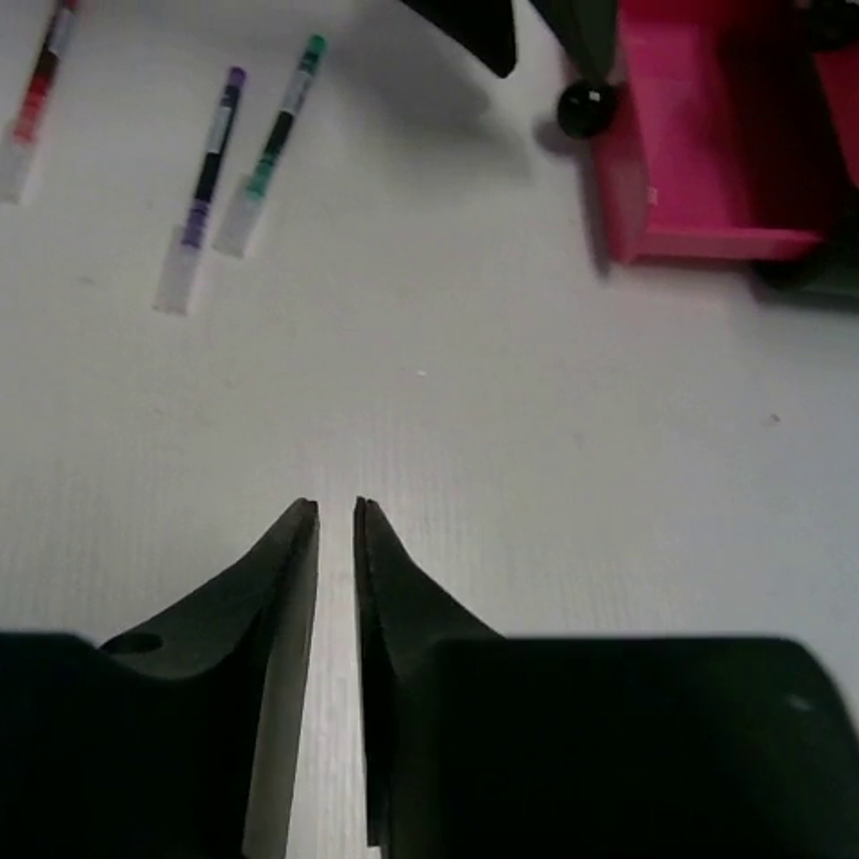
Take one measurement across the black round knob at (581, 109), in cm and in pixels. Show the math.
Physical size ≈ 2.7 cm
Edge pixels: (559, 106), (612, 115)
Size in pixels = √((612 − 559)² + (115 − 106)²) = 54 px
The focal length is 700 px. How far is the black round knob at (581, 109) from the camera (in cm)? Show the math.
Depth = focal length × physical size ÷ size in pixels = 700 × 2.7 ÷ 54 = 35.0 cm
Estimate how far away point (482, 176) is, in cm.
36.5
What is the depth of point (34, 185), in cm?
31.5
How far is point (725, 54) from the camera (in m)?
0.410
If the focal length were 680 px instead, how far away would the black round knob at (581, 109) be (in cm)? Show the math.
Depth = focal length × physical size ÷ size in pixels = 680 × 2.7 ÷ 54 = 34.0 cm
